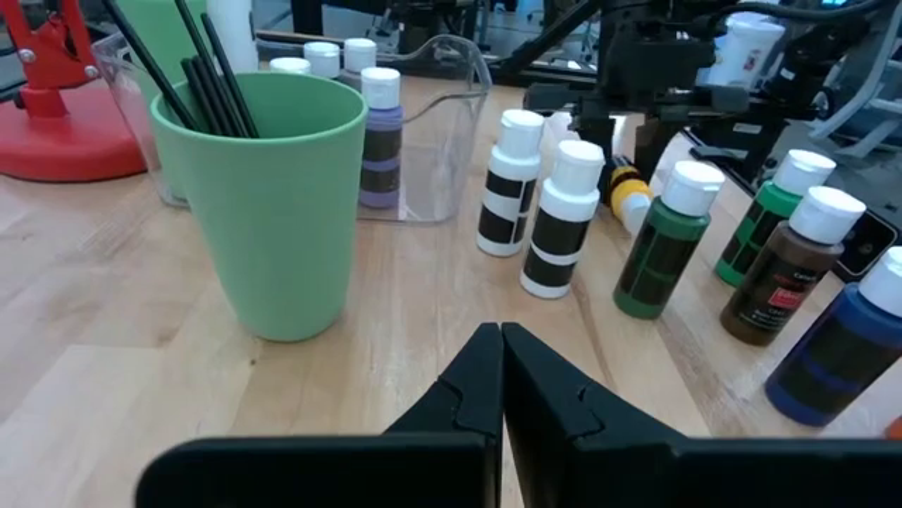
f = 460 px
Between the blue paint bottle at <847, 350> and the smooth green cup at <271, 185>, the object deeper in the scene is the blue paint bottle.
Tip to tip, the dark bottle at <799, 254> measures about 10.1 centimetres.
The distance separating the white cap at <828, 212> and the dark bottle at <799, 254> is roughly 2.6 centimetres.
